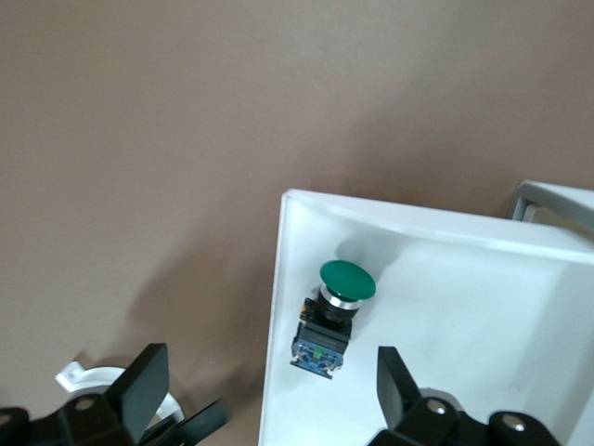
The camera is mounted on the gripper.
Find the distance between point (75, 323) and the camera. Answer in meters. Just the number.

0.398

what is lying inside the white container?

a green push button with a black body is in the white container.

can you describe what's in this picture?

a white tray or bin sits on a plain brownish surface with a green push button inside it. black gripper parts show along the bottom edge, with a curved white object near the ones on the left. part of something grey and white pokes in at the right edge.

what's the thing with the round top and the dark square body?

it looks like a green push button with a black switch body.

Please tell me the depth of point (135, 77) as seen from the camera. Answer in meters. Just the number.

0.302

